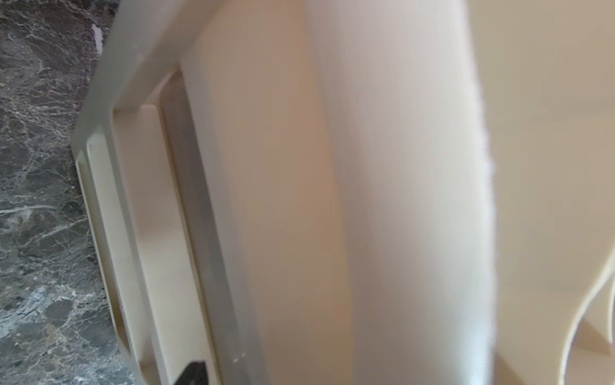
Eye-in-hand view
camera range to point 102,7: 10.5 inches.
viewer distance to point 3,94: 9.0 inches.
camera depth of point 22,323: 9.1 inches.
point 101,288 z-depth: 10.3 inches.
point 16,222 distance from viewpoint: 9.1 inches.
sensor-to-point 4,242 distance: 8.9 inches.
